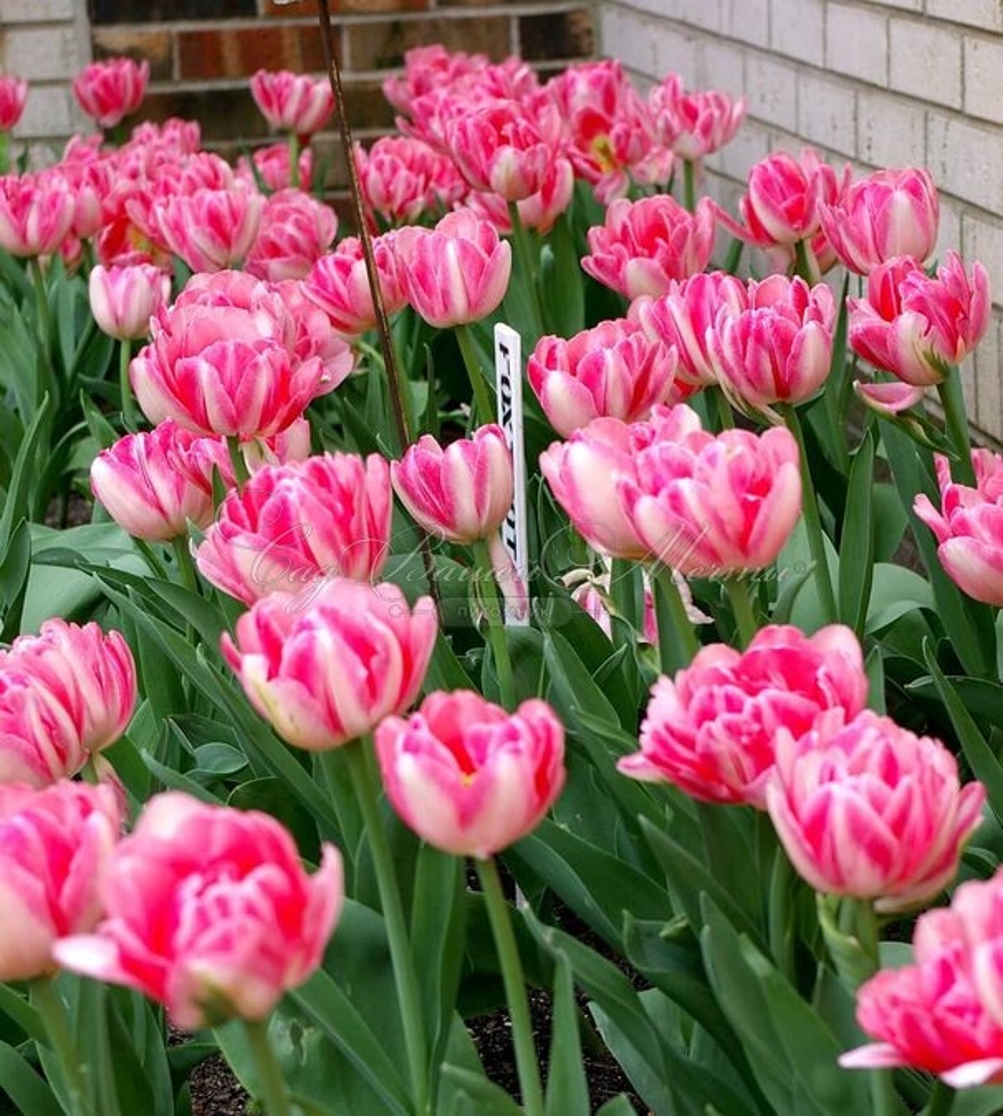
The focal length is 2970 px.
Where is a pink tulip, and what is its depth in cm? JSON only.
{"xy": [211, 913], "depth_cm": 87.1}
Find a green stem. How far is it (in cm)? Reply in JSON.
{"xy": [393, 923], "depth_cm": 108.3}
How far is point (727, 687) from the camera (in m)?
1.00
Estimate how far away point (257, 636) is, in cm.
102.6
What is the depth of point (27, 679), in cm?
114.6
